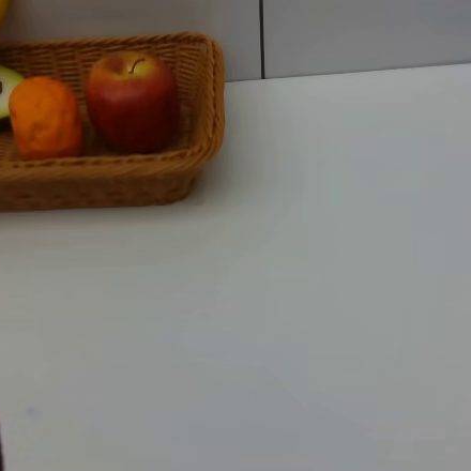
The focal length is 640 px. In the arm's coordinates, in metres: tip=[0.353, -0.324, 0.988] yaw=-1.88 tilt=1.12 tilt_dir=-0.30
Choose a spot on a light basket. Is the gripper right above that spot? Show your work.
Light basket: at (57, 182)
Spot straight below the gripper: below the picture
Offset right in the picture ≈ -0.149 m
Offset up in the picture ≈ 0.324 m
Picture right, in the arm's axes = (cos(yaw), sin(yaw)) = (cos(-1.88), sin(-1.88)) = (-0.304, -0.953)
Picture up, in the arm's axes = (-sin(yaw), cos(yaw)) = (0.953, -0.304)
Move = offset right × picture right + offset up × picture up = -0.149 × (-0.304, -0.953) + 0.324 × (0.953, -0.304) = (0.354, 0.044) m
Target = tip + move = (0.353, -0.324) + (0.354, 0.044) = (0.707, -0.280) m
Distance to move = √(0.354² + 0.044²) = 0.357 m
Lined up (within 0.02 m)? 0.357 ≥ 0.02, so no
